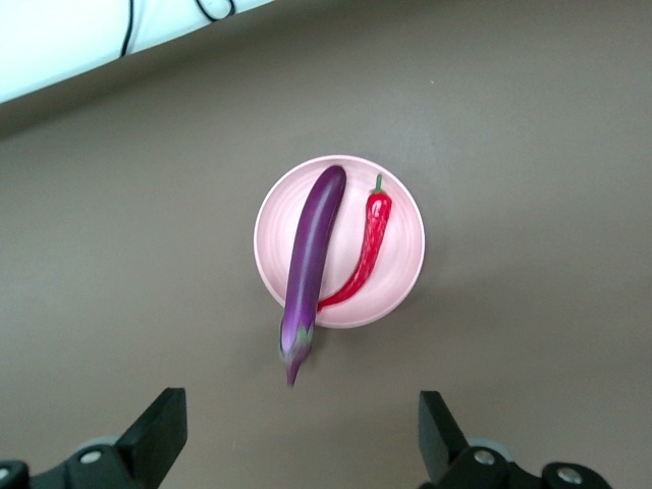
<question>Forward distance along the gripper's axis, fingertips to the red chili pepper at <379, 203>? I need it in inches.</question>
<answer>Still 11.4 inches.</answer>
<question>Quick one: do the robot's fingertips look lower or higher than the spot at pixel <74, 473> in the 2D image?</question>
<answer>The robot's fingertips are higher in the 2D image.</answer>
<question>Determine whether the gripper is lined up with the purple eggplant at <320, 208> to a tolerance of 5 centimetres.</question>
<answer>no</answer>
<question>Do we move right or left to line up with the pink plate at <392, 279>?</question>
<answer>Right, I think.</answer>
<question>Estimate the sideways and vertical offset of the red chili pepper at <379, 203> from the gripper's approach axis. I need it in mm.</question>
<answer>Move the gripper 66 millimetres right and 89 millimetres up.</answer>
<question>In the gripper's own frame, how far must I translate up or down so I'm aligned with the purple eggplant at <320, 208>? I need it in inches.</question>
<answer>The TCP, moving up or down in the gripper frame to center on the purple eggplant at <320, 208>, needs to go 3.3 inches up.</answer>
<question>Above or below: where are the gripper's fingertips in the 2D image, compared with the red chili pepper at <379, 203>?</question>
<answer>In the 2D image, the gripper's fingertips are below the red chili pepper at <379, 203>.</answer>
